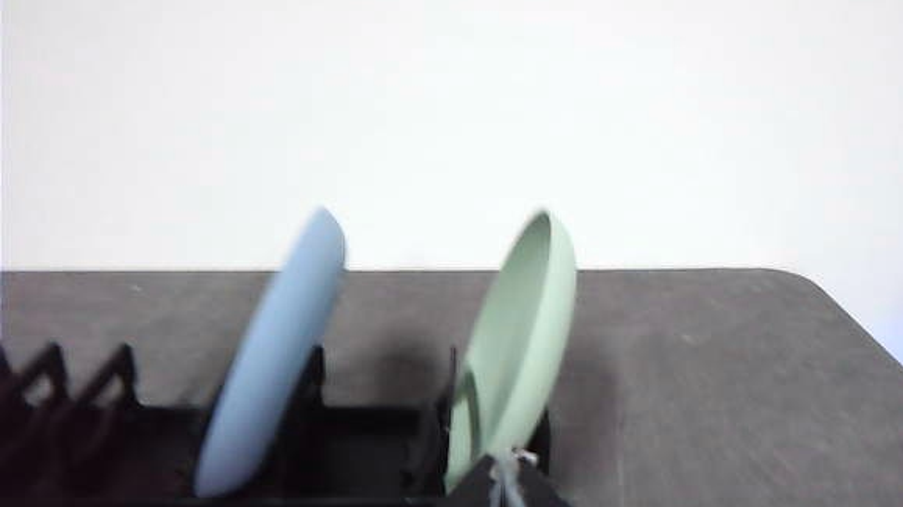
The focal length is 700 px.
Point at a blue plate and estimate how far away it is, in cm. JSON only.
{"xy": [281, 351], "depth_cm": 37.6}
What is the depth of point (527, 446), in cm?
43.2
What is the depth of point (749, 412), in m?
0.58
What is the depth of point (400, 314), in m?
0.71
